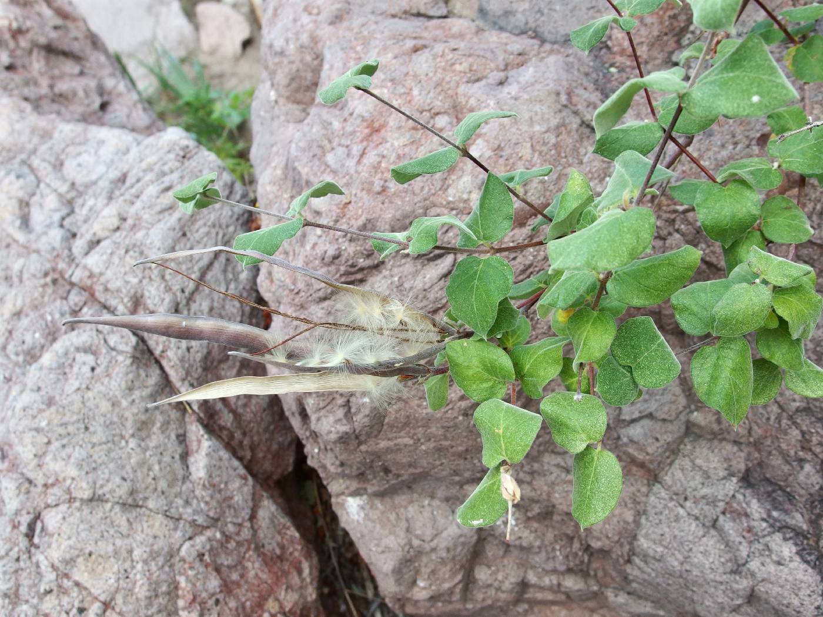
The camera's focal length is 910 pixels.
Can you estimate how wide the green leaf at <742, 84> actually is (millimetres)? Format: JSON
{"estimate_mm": 24}
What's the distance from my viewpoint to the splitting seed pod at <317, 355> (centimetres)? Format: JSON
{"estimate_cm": 28.2}
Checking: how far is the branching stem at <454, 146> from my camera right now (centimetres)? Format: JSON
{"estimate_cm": 27.3}
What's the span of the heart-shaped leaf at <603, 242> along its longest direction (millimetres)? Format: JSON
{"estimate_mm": 26}
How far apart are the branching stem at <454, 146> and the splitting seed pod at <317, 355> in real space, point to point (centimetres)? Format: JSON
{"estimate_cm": 7.7}
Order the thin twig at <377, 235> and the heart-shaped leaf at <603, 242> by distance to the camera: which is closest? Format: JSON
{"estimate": "heart-shaped leaf"}
